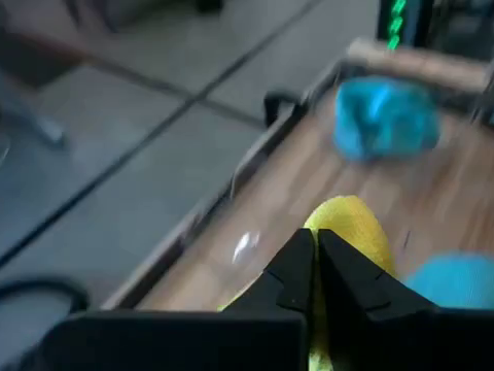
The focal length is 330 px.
If the hand sits mid-frame, which side of it, right or left, has less room to spare because of the teal fabric located at [388, 123]?

Right

Which way should the camera pan to push the teal fabric located at [388, 123] further from the centre of the view, right or left?

Left

